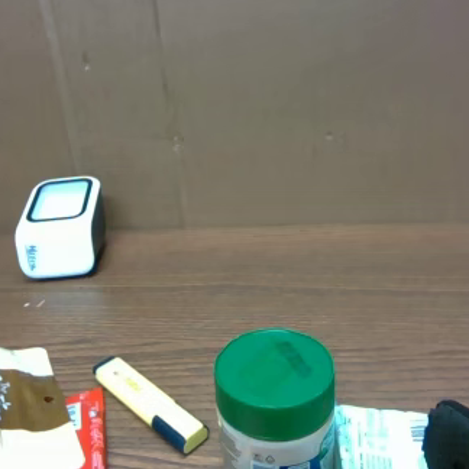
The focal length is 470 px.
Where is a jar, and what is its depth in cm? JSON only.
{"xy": [272, 368], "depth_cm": 25.1}
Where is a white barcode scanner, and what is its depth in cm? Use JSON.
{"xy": [60, 227], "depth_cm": 53.3}
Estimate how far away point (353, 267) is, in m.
0.507
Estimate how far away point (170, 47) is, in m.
0.558
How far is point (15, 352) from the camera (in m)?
0.423
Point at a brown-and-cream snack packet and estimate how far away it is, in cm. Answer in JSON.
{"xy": [6, 381], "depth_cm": 35.3}
